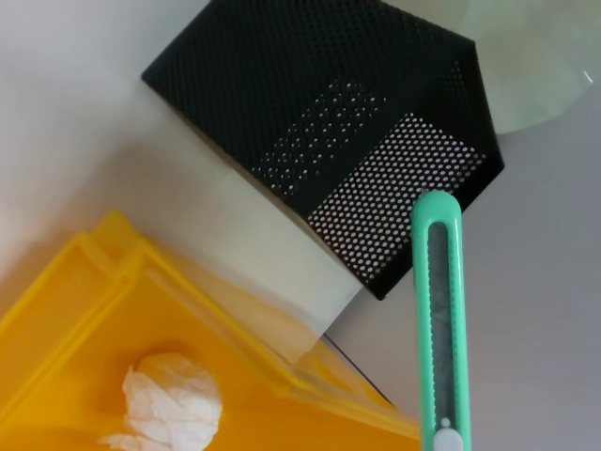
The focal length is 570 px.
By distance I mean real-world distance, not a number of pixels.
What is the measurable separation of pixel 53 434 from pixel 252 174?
0.209m

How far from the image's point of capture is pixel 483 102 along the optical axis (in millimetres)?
186

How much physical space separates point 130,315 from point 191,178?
0.078 metres

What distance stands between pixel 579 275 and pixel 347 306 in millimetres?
162

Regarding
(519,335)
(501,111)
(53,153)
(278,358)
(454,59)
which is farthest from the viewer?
(519,335)

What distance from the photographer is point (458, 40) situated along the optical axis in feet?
0.542

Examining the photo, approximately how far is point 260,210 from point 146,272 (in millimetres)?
121

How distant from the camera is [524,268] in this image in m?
0.384

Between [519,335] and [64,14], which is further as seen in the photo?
[519,335]

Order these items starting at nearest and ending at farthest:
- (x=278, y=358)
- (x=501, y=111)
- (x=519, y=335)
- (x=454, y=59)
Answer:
(x=454, y=59), (x=278, y=358), (x=501, y=111), (x=519, y=335)

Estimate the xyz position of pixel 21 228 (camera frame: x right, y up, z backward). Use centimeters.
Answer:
(-11.4, -0.1, -22.9)

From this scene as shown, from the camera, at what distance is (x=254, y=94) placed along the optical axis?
0.192m

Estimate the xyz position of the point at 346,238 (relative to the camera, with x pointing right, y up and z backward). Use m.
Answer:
(0.016, -0.005, -0.233)

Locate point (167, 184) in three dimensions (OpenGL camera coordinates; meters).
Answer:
(-0.064, 0.020, -0.262)

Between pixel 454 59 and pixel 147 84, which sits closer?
pixel 454 59

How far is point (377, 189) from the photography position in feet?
0.775

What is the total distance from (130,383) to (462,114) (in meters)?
0.201

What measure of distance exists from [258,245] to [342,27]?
0.534 feet

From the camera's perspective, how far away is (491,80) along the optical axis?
1.050 ft

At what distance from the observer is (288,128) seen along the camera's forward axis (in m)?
0.179

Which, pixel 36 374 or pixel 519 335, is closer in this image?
pixel 36 374

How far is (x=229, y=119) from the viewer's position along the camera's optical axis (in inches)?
7.59

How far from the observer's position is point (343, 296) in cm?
41.6
